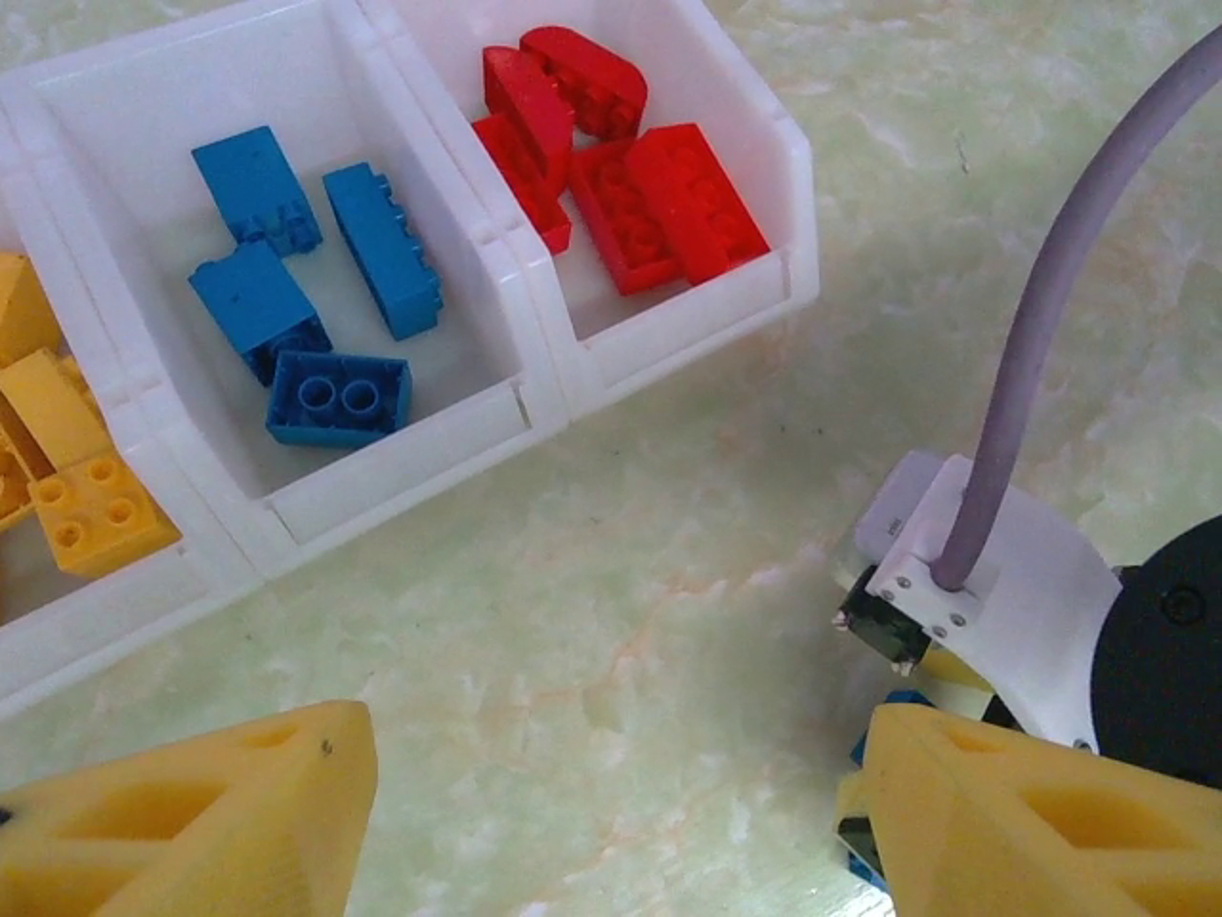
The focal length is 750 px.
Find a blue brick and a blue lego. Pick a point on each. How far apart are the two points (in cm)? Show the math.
Blue brick: at (333, 400), depth ≈ 27.9 cm
Blue lego: at (260, 199), depth ≈ 28.9 cm
Difference across the image ≈ 8.5 cm
Depth difference = 28.9 - 27.9 = 1.0 cm
Distance = sqrt(difference across the image^2 + depth difference^2) = sqrt(8.5^2 + 1.0^2) = 8.6 cm
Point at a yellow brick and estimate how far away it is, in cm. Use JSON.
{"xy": [104, 524], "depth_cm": 24.4}
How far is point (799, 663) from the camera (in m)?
0.30
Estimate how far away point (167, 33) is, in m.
0.26
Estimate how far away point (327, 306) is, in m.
0.32
